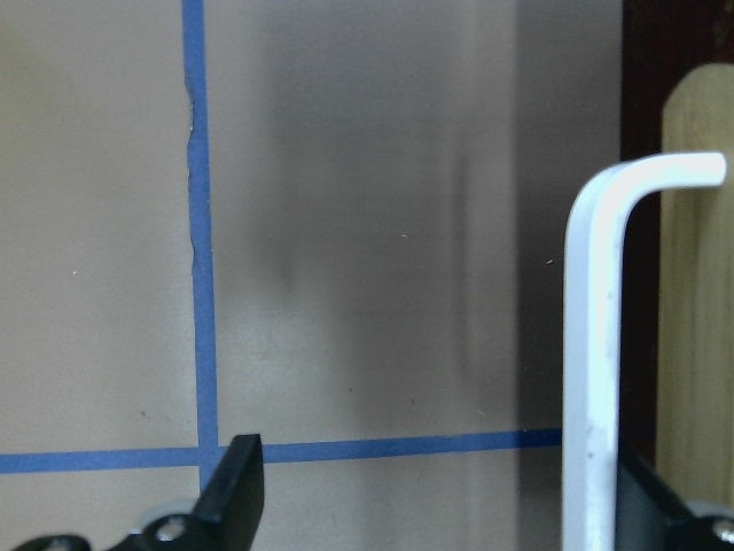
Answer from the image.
Q1. between the point at (576, 271) and the point at (174, 184) which is further from camera
A1. point at (174, 184)

Q2. Pick the nearer of the point at (46, 229) and the point at (469, 517).
A2. point at (46, 229)

Q3. How far is the point at (116, 482) from me, looking through this camera in cm? Number only.
A3. 26.7

